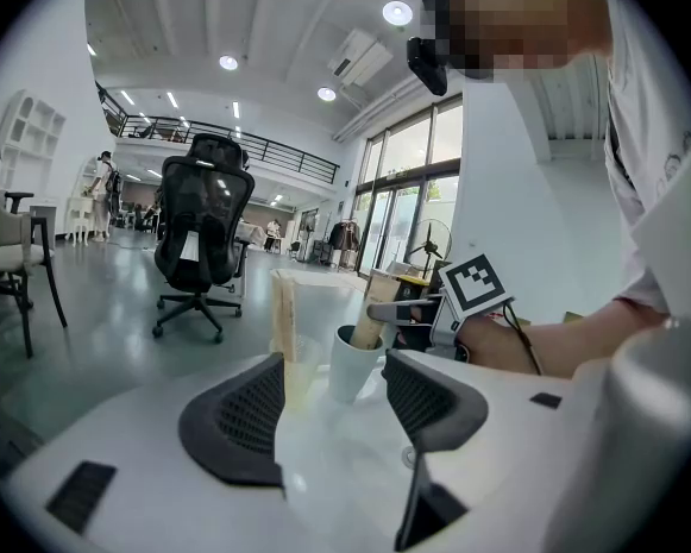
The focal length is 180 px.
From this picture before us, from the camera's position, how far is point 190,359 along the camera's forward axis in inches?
26.80

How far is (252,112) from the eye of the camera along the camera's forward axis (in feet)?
13.004

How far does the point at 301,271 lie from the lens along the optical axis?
143.96 inches

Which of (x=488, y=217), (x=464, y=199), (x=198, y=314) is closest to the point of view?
(x=198, y=314)

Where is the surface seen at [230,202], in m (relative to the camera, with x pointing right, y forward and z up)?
(-0.595, 0.783, 0.381)

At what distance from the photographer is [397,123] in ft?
12.311

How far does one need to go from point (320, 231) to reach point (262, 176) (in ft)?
8.059

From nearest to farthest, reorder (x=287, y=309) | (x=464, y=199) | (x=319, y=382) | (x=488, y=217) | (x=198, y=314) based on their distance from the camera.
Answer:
1. (x=287, y=309)
2. (x=319, y=382)
3. (x=198, y=314)
4. (x=488, y=217)
5. (x=464, y=199)

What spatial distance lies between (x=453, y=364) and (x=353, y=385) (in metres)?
0.238

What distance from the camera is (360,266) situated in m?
4.631

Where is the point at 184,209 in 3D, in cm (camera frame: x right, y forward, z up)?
(-80.9, 67.9, 33.3)

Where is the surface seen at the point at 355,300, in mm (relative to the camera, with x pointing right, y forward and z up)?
(137, 2566, -342)

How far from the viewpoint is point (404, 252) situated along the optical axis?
3494 millimetres

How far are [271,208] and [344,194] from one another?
316.5 centimetres

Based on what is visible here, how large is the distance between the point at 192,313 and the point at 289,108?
641.9 centimetres

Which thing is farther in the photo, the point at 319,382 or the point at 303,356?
the point at 319,382

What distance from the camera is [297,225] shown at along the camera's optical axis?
6.614 meters

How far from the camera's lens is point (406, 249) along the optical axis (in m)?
3.474

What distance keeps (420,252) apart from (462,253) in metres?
0.952

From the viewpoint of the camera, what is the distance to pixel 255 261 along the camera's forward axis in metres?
3.699

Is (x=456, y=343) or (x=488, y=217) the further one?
(x=488, y=217)

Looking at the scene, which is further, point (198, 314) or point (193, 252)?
point (198, 314)

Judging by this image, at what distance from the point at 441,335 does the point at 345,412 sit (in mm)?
195
